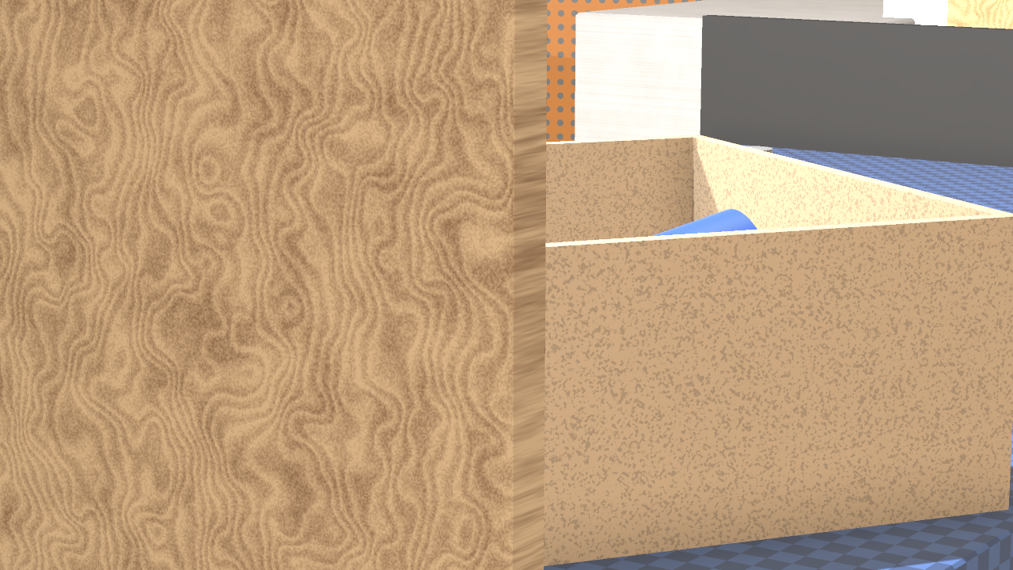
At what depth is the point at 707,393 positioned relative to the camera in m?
1.19

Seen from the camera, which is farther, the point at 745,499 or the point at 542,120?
the point at 745,499

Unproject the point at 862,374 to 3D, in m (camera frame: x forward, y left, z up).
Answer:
(1.220, -0.195, -0.049)

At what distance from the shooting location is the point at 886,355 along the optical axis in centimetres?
122.4

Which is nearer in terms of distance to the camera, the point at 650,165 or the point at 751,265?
the point at 751,265

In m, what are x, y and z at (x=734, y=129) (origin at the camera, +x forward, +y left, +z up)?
(2.919, -0.299, 0.204)

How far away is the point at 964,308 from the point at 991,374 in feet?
0.14

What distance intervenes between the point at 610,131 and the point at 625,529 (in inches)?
86.37

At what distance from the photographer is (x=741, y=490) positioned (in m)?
1.20

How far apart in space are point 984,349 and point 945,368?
0.087 feet

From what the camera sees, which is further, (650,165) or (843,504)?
(650,165)

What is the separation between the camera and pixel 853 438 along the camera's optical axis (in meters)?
1.23

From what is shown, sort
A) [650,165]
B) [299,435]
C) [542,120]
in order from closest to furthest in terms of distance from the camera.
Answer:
[542,120]
[299,435]
[650,165]

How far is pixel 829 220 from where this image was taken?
4.652 feet

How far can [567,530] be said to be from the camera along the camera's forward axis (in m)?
1.17

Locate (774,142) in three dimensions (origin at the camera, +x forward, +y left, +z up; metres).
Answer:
(2.888, -0.348, 0.186)

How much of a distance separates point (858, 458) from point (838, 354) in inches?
2.44

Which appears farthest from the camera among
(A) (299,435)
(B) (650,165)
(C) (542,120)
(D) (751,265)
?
(B) (650,165)

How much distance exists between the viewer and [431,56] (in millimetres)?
785

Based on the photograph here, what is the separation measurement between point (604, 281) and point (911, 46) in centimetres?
169.5

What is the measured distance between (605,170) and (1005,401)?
40.5 cm

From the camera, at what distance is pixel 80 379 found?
35.88 inches

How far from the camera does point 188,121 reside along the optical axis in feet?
2.81
